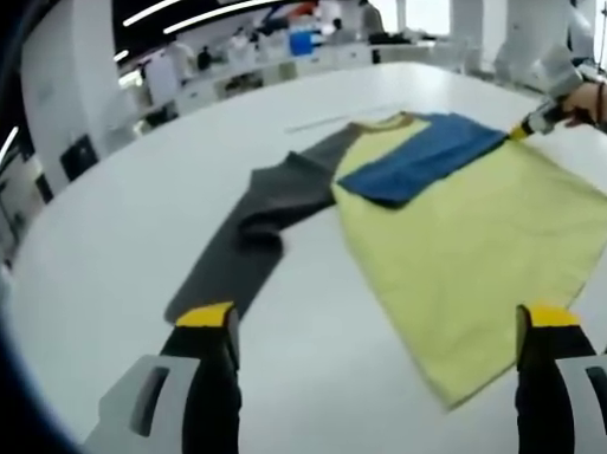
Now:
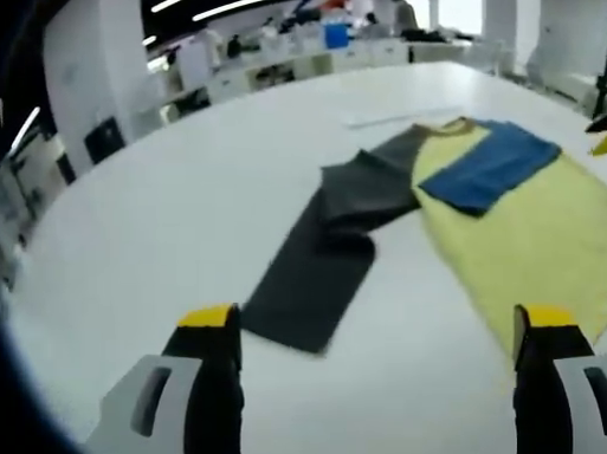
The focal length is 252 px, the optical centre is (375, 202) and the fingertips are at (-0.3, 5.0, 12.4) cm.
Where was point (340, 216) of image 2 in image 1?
[252, 216]
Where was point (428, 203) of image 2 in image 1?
[344, 199]
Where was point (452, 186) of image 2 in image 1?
[374, 180]
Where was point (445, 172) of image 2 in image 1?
[370, 166]
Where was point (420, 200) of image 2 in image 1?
[336, 196]
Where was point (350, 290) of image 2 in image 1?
[255, 288]
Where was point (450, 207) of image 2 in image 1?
[366, 201]
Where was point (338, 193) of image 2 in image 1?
[258, 194]
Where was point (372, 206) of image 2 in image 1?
[286, 204]
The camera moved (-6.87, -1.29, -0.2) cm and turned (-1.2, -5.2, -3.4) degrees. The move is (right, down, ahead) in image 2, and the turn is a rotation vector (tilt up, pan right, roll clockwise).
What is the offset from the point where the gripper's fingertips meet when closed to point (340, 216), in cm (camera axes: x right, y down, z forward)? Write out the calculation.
In image 1: (252, 216)
Lens distortion: too large to triangulate
Depth by eye ~ 25.0 cm
Right of the camera = (x - centre x) * depth / focal length = (340 - 375) * 25.0 / 252 = -3.5 cm
Down from the camera = (y - centre y) * depth / focal length = (216 - 202) * 25.0 / 252 = 1.4 cm
From the fingertips = (right, down, depth) - fingertips = (-3.5, 1.4, 25.0) - (-0.3, 5.0, 12.4) = (-3.2, -3.6, 12.6) cm
Would the fingertips close on that exact spot? no
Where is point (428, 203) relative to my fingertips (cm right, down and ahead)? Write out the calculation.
In image 1: (344, 199)
Lens distortion: small
Without the rotation = (344, 199) rotated by (1.2, 5.2, 3.4) degrees = (367, 193)
Shift in x = 367 - 428 = -61 px
Pixels from centre = 367 - 375 = -8 px
Depth = (focal length * move right - pixels from centre * move ahead) / shift = (252 * (-6.87) - (-8) * (-0.2)) / (-61) = (-1731.24 - 1.6) / (-61) = -1732.84 / (-61) = 28.4 cm
Right of the camera = (x - centre x) * depth / focal length = (428 - 375) * 28.4 / 252 = 6.0 cm
Down from the camera = (y - centre y) * depth / focal length = (203 - 202) * 28.4 / 252 = 0.1 cm
From the fingertips = (right, down, depth) - fingertips = (6.0, 0.1, 28.4) - (-0.3, 5.0, 12.4) = (6.3, -4.9, 16.0) cm
Would the fingertips close on that exact spot? no
